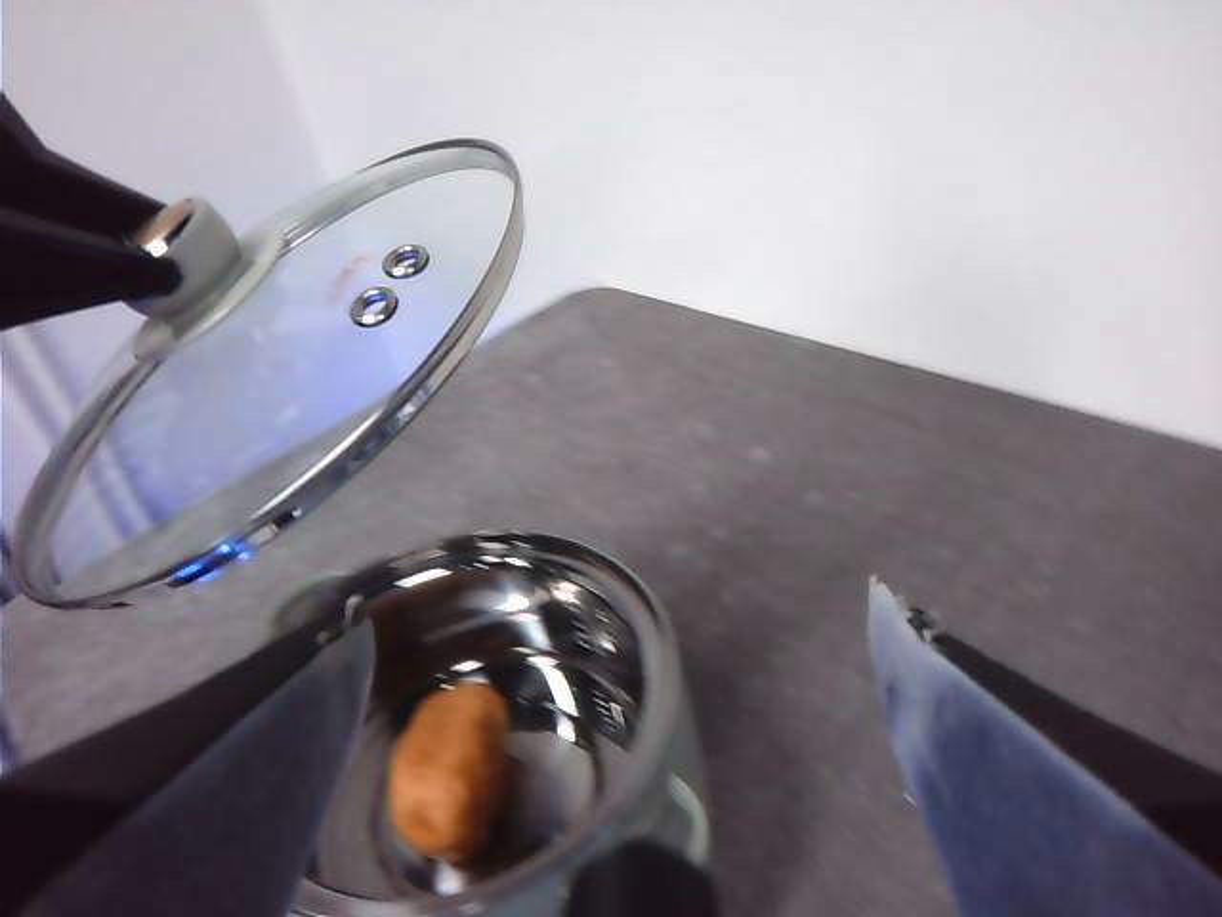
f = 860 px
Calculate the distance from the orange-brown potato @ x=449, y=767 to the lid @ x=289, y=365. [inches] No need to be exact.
roughly 10 in
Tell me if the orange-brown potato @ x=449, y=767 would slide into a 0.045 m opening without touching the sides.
no
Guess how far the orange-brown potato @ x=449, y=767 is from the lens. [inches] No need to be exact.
roughly 17 in
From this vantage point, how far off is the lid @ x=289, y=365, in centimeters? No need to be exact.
roughly 28 cm
